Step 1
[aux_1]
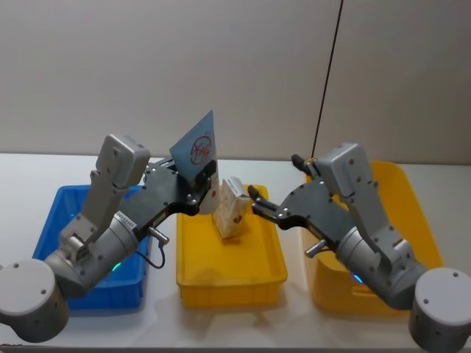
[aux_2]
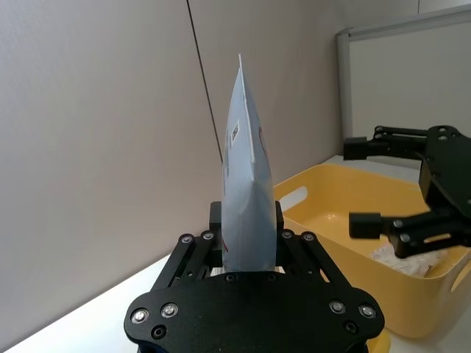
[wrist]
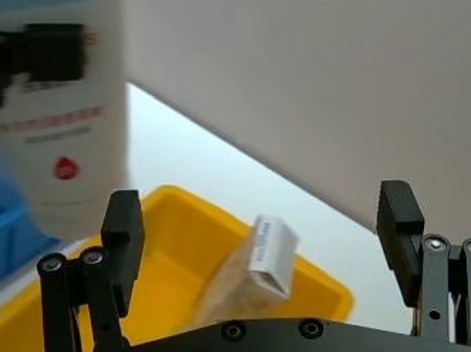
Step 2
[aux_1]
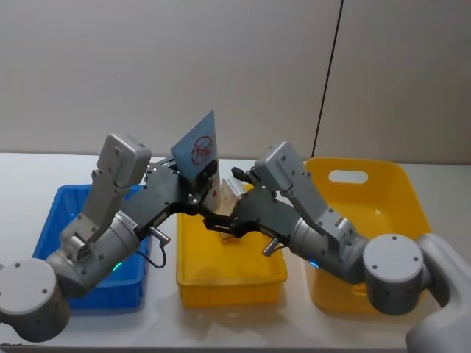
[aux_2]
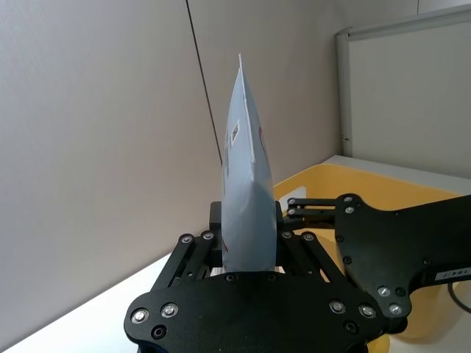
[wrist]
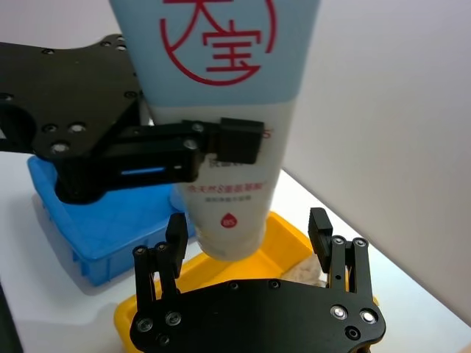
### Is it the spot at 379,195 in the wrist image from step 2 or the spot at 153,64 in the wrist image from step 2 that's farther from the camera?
spot at 379,195 in the wrist image from step 2

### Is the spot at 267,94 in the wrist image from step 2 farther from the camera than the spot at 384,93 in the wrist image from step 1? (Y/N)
N

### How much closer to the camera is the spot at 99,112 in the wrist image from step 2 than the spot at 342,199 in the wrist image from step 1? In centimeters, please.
51.6

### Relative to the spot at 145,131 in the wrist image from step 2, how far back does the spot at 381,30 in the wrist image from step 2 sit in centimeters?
29.7

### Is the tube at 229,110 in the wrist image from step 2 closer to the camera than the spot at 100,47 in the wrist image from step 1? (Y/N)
Y

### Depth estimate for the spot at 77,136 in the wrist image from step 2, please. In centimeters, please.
10.6

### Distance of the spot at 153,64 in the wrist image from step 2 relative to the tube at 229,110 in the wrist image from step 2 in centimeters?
3.0

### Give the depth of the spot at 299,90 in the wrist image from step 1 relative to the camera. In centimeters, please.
59.8

